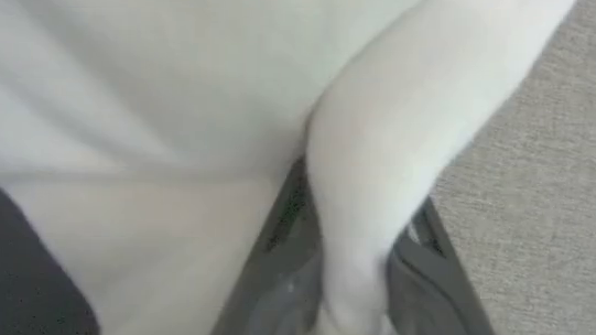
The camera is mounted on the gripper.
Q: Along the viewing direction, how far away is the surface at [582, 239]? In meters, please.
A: 0.161
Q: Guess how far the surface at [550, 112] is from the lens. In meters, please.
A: 0.154
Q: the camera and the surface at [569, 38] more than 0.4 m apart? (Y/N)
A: N
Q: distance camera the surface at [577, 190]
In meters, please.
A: 0.158
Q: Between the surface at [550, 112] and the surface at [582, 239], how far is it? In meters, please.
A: 0.040
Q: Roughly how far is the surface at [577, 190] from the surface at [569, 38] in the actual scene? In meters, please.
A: 0.045
